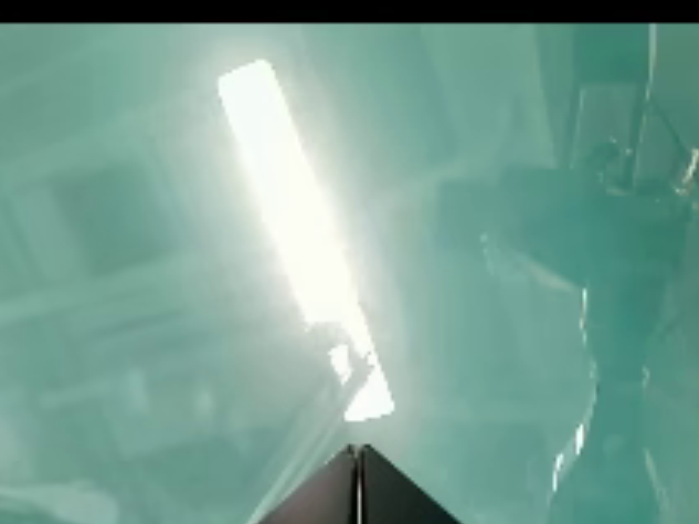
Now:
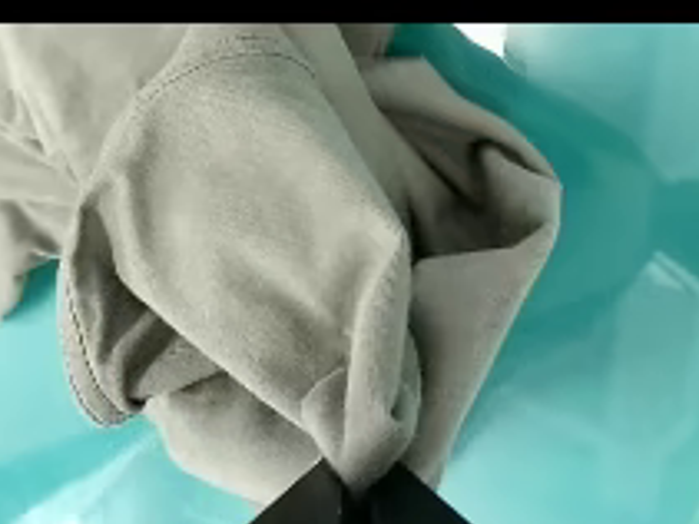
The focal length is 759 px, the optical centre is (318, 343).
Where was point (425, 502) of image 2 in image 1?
on the gripper
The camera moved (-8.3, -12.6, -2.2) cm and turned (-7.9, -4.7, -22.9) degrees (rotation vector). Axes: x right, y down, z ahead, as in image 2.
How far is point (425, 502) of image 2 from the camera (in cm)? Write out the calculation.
Match in image 1: it moves with the camera, so can't triangulate
Depth by eye ~ 15.5 cm
